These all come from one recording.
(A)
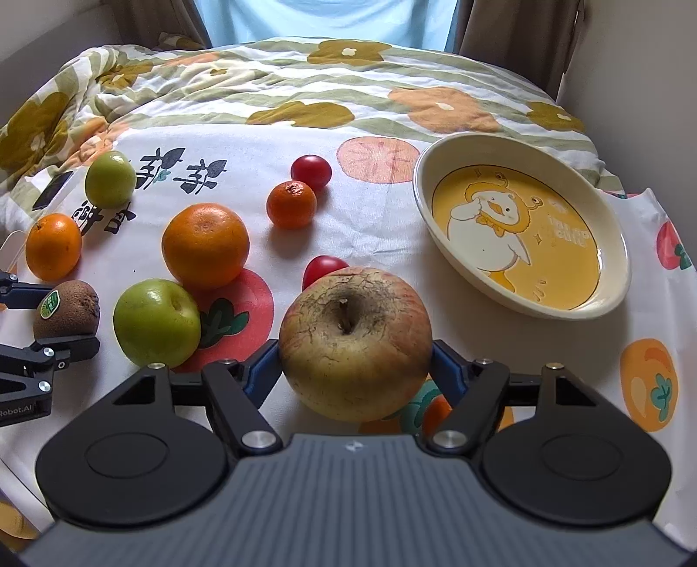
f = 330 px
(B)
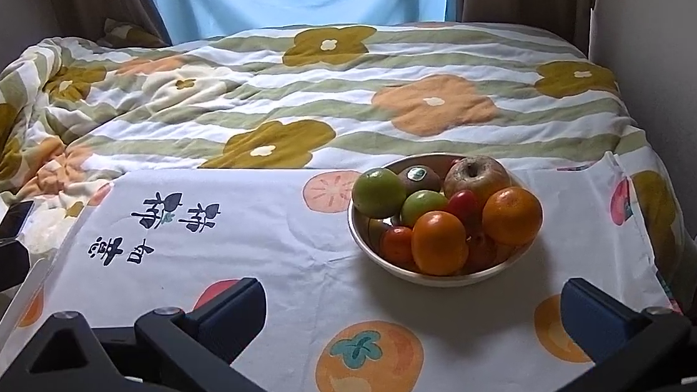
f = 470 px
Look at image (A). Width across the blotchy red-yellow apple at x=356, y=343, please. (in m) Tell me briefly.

Looks like 0.06 meters.

